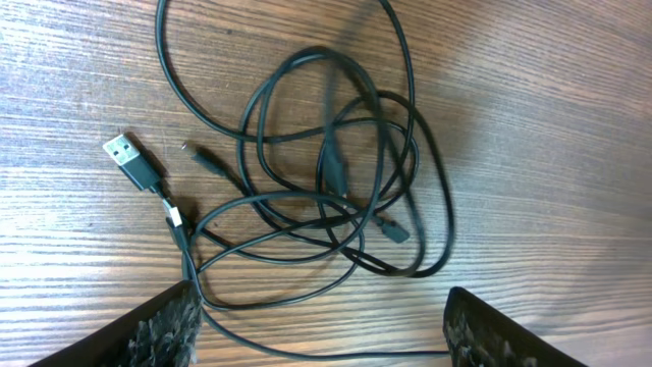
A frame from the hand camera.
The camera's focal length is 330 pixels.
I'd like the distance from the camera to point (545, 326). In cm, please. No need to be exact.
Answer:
Somewhere near 37 cm.
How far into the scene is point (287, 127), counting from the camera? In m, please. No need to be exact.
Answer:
Looks like 0.20 m.
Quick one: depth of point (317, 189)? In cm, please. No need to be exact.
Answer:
Approximately 22 cm.
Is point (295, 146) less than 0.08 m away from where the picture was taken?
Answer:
Nope.
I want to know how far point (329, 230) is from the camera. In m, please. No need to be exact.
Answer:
Looks like 0.23 m.
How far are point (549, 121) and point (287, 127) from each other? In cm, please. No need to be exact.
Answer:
I get 21 cm.
